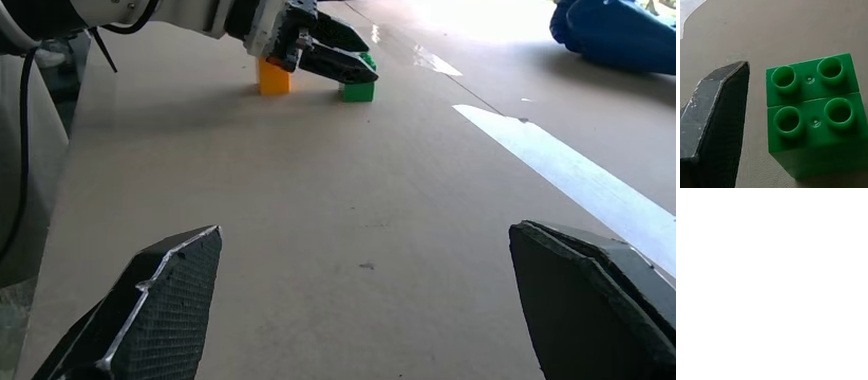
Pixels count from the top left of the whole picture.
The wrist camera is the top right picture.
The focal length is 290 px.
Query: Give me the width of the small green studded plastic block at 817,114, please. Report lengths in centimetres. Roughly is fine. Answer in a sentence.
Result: Side to side, the width of the small green studded plastic block at 817,114 is about 3 cm.
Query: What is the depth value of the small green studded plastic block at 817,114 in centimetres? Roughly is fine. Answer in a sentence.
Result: Measured from the camera, the small green studded plastic block at 817,114 is 10 cm away.
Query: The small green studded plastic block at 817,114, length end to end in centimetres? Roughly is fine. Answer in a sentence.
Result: A ruler laid along the small green studded plastic block at 817,114 would read about 4 cm.
